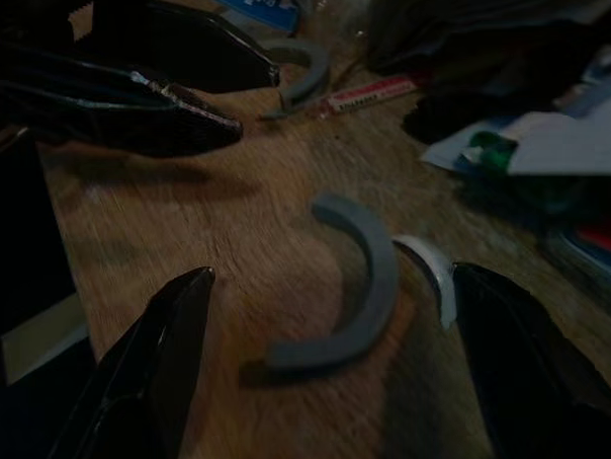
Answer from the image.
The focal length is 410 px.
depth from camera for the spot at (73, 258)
Around 164mm

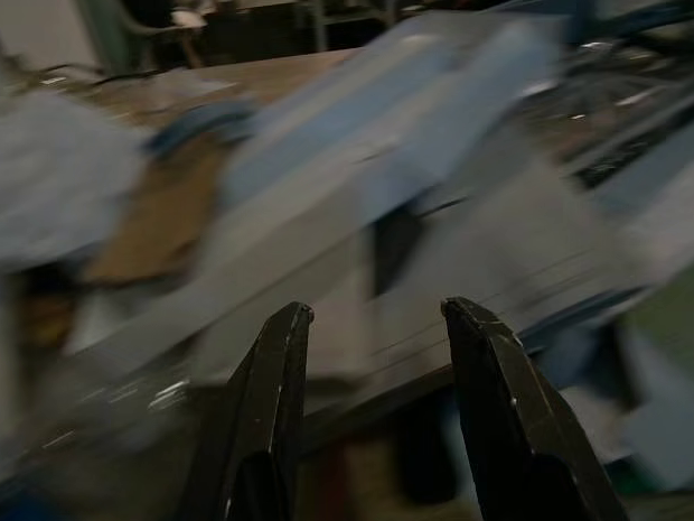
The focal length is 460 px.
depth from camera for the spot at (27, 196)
Around 176mm

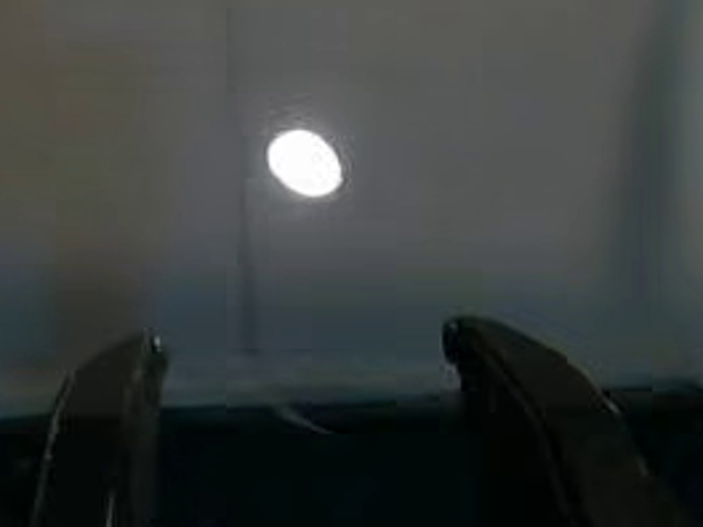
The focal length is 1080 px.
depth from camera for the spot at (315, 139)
Around 901mm

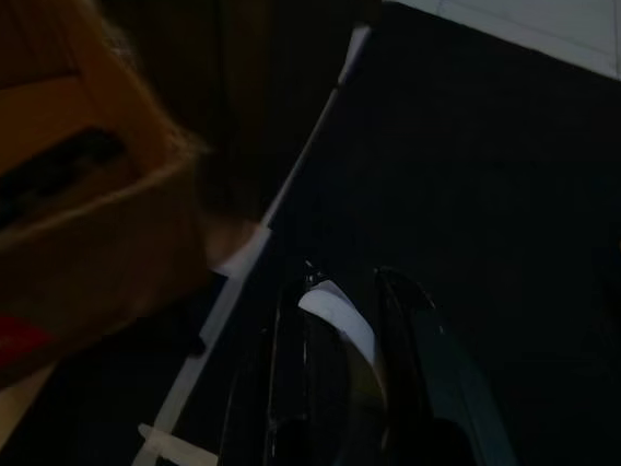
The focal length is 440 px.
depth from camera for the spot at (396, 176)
Around 920mm

